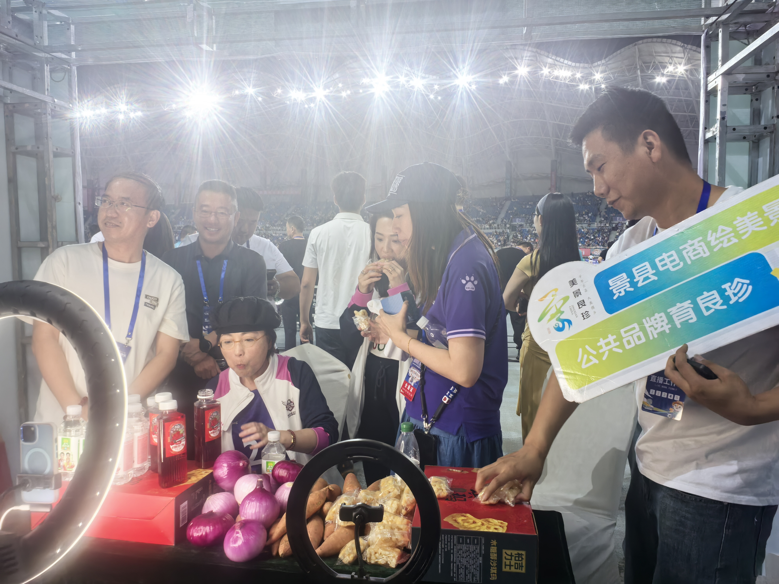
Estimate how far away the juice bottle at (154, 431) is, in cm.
144.0
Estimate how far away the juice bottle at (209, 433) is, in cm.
147.5
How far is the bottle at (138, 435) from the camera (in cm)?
142.6
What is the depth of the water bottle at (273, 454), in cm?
154.1
